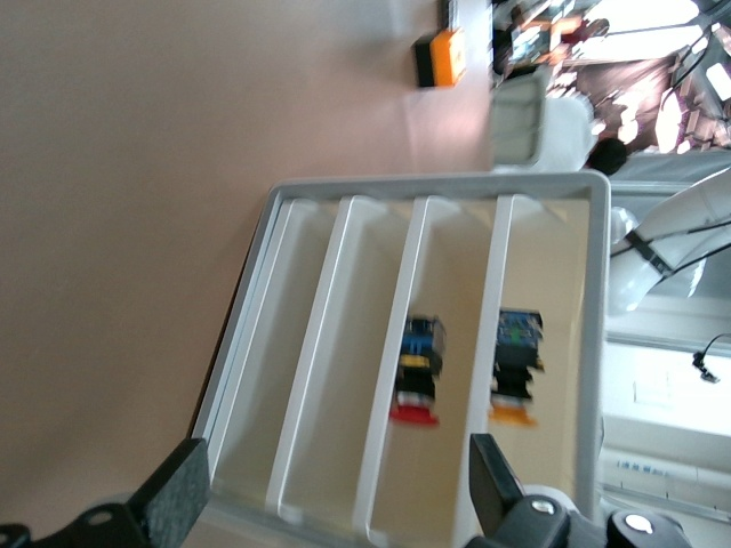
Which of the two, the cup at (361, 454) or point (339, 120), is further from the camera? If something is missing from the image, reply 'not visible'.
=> not visible
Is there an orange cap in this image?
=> yes
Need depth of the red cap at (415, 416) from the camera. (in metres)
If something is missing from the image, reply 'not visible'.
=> around 0.315 metres
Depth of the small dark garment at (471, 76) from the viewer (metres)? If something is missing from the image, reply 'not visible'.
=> not visible
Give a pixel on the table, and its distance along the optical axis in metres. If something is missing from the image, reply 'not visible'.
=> (137, 227), 0.296 metres
